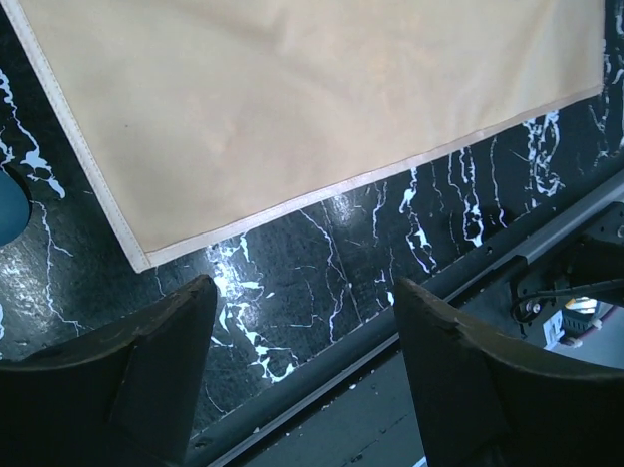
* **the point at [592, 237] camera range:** 16.7 in
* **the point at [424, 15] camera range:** 11.5 in
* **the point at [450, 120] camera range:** 12.6 in
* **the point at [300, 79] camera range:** 10.0 in
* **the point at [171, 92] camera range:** 8.7 in
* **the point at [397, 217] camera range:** 12.2 in
